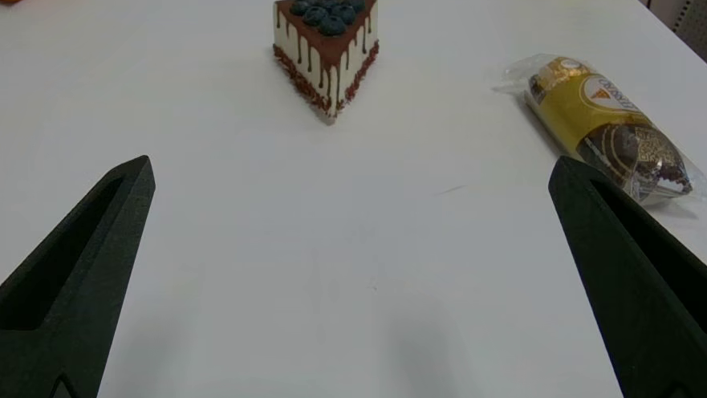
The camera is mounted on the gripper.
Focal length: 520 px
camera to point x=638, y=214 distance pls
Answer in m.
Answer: ~0.112 m
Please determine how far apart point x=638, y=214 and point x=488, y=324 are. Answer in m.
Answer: ~0.131 m
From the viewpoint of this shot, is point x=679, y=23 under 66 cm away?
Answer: no
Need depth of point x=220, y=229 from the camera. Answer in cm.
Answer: ~25.7 cm
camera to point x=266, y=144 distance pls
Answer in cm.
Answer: ~30.7 cm
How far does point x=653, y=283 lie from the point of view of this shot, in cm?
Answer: ~9.5 cm
